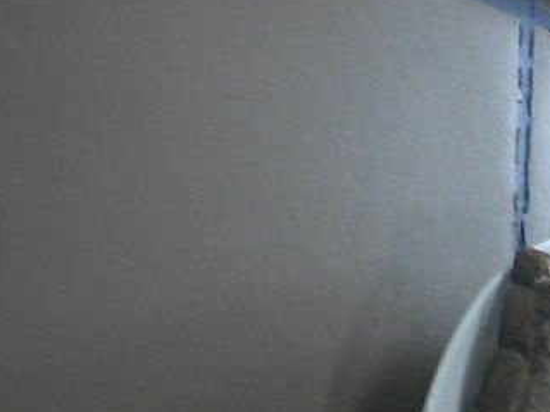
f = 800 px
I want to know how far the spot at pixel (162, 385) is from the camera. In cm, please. 26 cm.
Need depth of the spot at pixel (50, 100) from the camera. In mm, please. 245 mm.
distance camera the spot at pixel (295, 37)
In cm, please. 30 cm.
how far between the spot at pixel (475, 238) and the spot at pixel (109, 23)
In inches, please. 7 in.
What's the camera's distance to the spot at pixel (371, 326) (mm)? 304 mm.
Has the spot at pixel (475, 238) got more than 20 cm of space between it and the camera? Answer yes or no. Yes.
